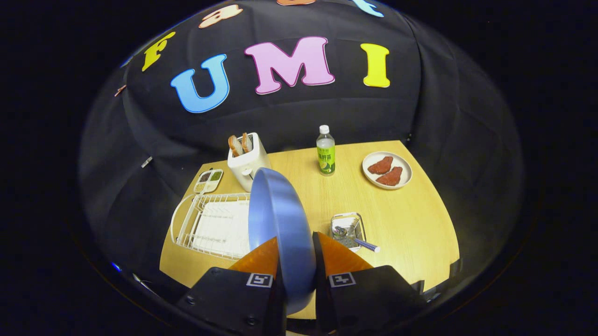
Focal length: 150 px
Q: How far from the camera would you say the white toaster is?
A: 0.461 m.
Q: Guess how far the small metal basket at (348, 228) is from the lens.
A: 0.373 m.
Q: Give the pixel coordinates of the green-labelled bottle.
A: (326, 151)
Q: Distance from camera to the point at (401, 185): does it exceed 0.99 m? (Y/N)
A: N.
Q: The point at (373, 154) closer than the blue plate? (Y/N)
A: N.
